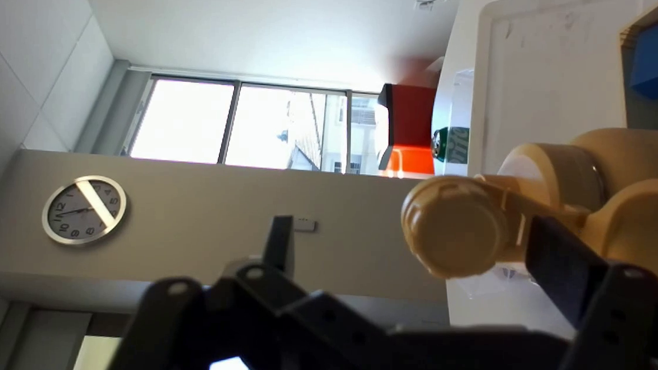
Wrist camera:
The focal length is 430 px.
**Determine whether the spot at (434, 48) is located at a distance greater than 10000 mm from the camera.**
No.

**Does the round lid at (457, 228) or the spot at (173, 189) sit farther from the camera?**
The spot at (173, 189) is more distant.

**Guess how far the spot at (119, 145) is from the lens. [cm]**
That's 432 cm.

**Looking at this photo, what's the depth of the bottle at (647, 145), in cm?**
Estimated at 23 cm.

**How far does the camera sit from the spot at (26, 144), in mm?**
Maybe 3273 mm.

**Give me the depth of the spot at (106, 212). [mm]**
2590 mm, roughly.

